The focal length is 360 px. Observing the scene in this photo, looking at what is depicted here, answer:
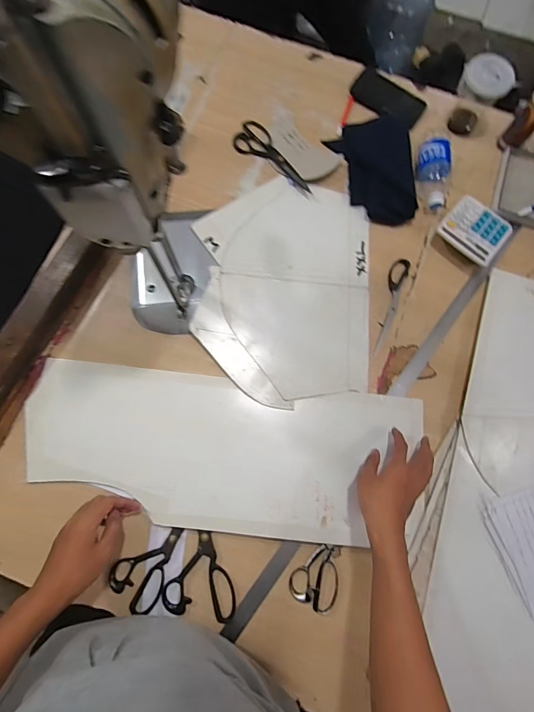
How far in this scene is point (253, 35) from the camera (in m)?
0.89

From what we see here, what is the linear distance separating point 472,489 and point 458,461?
49 mm

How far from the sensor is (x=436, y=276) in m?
0.74

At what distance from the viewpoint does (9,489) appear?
61.2 centimetres

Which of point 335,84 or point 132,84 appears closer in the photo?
point 132,84

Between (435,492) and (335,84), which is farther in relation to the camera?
(335,84)

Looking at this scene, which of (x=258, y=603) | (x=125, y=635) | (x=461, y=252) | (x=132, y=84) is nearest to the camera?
(x=132, y=84)

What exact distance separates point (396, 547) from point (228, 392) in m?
0.35

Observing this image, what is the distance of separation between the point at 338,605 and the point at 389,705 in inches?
7.96

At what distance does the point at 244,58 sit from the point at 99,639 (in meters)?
1.15

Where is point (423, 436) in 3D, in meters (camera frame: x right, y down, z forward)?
(0.277, 0.143, 0.640)

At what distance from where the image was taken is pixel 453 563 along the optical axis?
589 mm

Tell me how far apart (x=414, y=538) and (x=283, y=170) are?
0.75m

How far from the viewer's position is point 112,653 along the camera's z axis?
1.305 feet

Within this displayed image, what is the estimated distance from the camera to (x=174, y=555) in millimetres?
591

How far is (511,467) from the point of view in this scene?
624 mm

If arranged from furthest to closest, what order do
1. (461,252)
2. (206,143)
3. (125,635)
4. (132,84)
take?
(206,143), (461,252), (125,635), (132,84)

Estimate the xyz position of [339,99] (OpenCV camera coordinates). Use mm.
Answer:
(169, -595, 840)

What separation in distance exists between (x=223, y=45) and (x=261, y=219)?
0.50m

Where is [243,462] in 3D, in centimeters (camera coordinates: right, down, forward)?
(-4.1, 18.2, 62.0)

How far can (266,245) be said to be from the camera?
72.5cm

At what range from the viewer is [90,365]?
2.172 ft

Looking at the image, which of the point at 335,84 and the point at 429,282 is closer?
the point at 429,282
